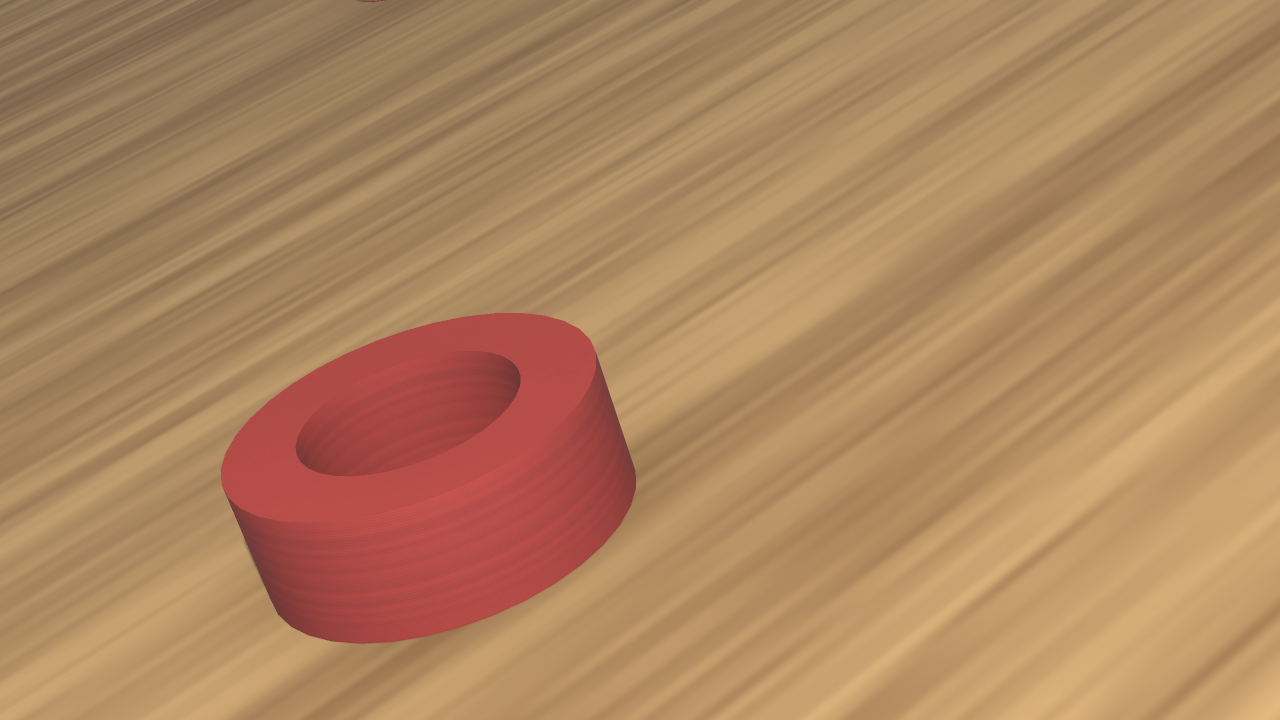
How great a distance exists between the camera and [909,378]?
0.327m

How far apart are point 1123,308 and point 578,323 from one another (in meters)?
0.090

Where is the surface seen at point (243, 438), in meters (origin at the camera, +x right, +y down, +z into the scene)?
(-0.055, 0.011, 0.326)

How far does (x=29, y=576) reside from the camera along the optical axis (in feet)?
1.151

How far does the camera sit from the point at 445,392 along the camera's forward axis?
33.5 cm

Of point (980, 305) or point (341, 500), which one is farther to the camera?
point (980, 305)

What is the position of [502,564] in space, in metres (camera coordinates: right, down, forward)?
(-0.018, 0.026, 0.301)

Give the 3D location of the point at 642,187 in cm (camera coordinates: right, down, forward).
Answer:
(0.0, -3.0, 41.6)

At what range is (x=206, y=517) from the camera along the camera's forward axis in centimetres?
35.1

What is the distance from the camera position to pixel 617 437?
317 millimetres

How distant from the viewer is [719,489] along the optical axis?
31.5 centimetres

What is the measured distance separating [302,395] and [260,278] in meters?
0.102

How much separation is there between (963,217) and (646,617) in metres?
0.105

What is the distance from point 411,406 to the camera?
336 mm

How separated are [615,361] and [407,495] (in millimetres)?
68

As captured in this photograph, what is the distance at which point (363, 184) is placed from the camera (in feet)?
1.505

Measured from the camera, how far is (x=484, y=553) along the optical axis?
299mm

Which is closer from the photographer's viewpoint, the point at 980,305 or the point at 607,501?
the point at 607,501

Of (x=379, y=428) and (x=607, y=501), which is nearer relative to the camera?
(x=607, y=501)

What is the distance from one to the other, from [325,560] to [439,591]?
0.015 metres

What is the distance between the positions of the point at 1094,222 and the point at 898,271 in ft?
0.099
